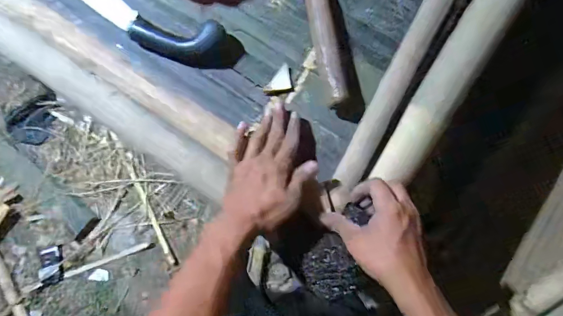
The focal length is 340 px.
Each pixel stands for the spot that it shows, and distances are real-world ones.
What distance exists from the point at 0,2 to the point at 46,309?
1139 mm

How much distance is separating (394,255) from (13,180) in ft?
4.820

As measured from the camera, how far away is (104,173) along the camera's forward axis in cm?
129.3

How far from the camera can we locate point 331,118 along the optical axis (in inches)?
18.58

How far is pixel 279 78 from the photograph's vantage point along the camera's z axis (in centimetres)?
48.0

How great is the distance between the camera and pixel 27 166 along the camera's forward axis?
1279 mm

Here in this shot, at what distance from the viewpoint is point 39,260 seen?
124.6 cm

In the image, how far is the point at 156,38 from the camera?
1.552 ft

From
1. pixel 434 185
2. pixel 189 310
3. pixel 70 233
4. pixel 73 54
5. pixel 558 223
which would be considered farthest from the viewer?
pixel 70 233

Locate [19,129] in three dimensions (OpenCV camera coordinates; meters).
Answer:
(-1.034, -0.111, 1.307)

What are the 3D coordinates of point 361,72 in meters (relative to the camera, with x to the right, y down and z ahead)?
(0.114, -0.123, 0.487)

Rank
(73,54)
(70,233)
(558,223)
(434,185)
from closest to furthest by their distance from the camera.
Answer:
1. (73,54)
2. (558,223)
3. (434,185)
4. (70,233)

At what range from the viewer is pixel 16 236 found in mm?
1250

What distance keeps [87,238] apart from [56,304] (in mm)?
246

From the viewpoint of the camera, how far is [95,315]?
1228mm

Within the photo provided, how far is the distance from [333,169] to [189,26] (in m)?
0.291

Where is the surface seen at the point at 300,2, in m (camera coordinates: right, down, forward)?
(0.028, -0.230, 0.495)

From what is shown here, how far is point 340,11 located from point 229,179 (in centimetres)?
29.2

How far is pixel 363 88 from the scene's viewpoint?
48.2cm

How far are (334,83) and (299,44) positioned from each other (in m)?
0.080

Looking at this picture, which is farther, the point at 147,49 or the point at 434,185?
the point at 434,185

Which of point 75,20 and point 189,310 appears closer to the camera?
point 189,310
